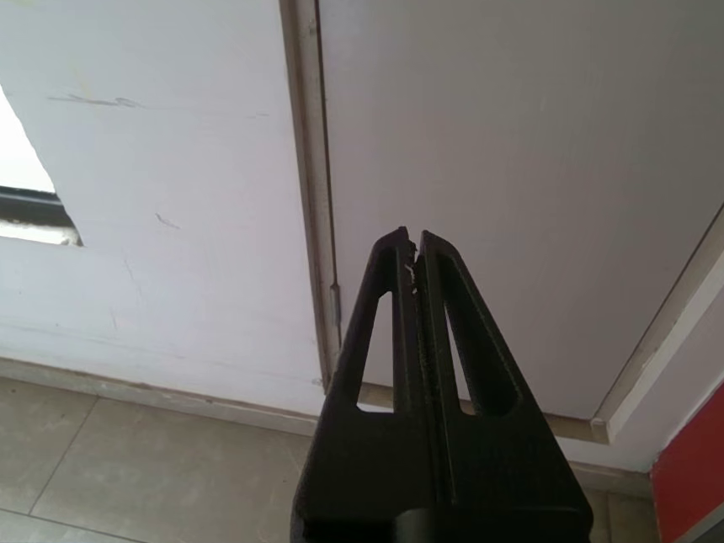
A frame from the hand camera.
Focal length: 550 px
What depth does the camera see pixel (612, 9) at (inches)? 21.4 in
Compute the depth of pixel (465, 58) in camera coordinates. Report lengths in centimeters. 60.8 cm
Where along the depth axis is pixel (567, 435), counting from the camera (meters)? 1.056 m
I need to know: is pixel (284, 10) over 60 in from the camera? No
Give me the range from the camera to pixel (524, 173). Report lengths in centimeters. 69.7 cm
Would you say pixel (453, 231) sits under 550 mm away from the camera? No
